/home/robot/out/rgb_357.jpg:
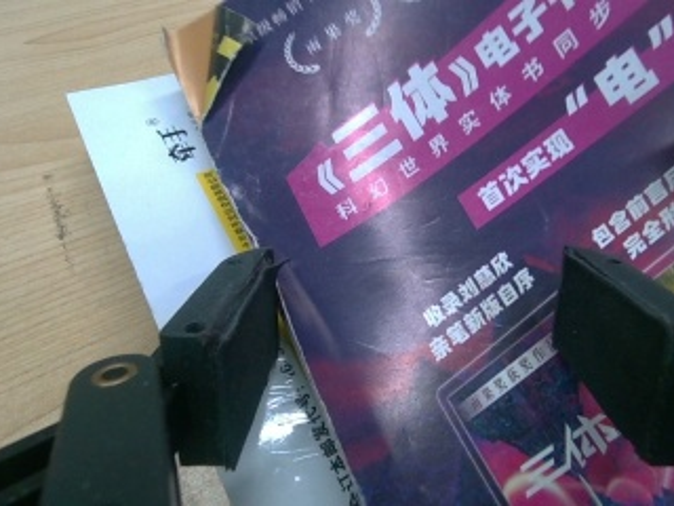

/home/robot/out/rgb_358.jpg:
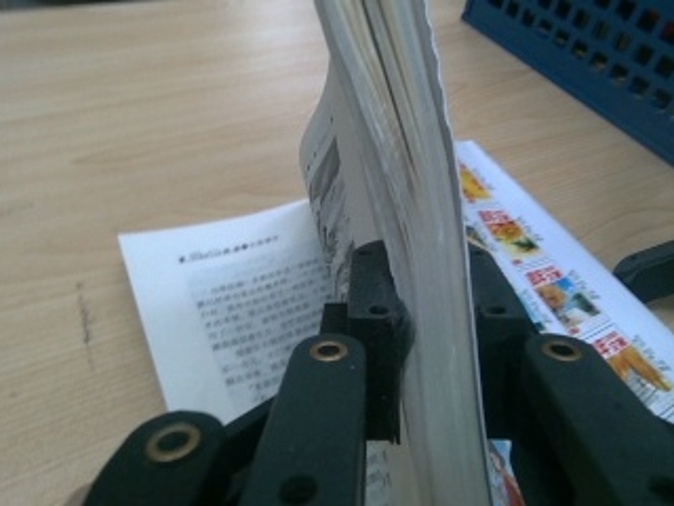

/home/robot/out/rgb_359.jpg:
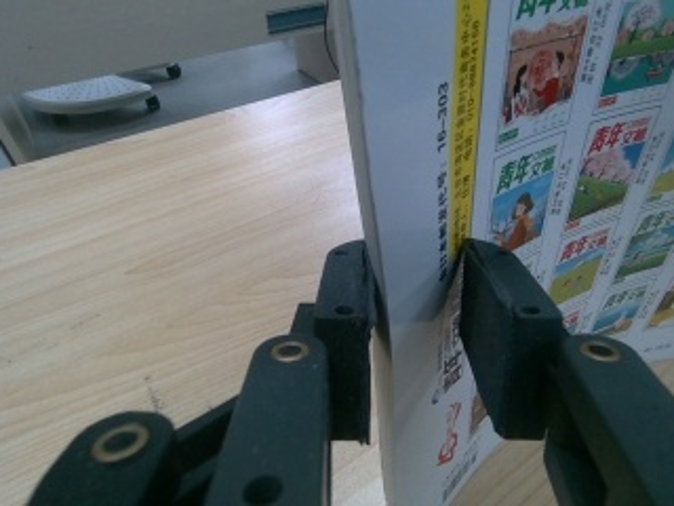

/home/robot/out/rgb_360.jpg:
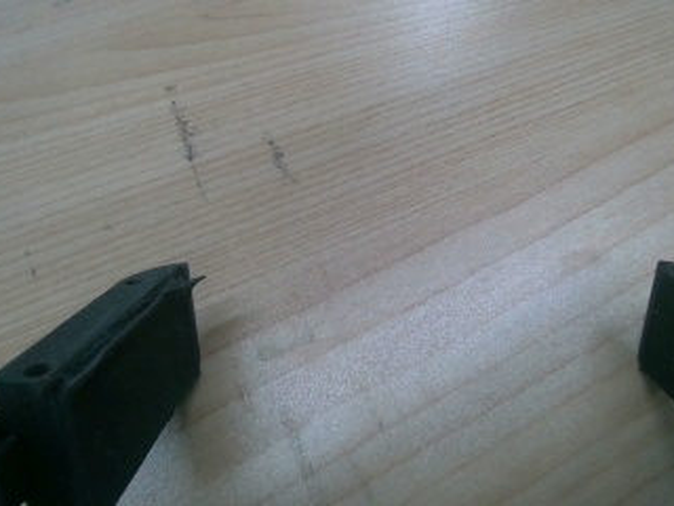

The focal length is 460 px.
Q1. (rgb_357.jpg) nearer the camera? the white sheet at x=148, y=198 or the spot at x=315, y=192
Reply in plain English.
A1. The spot at x=315, y=192, it seems.

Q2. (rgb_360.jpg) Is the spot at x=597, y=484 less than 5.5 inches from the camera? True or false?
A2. True.

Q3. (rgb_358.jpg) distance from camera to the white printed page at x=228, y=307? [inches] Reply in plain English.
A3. It's roughly 7.0 inches from the lens.

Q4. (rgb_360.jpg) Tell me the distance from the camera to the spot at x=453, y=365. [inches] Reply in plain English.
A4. Roughly 3.8 inches from the viewpoint.

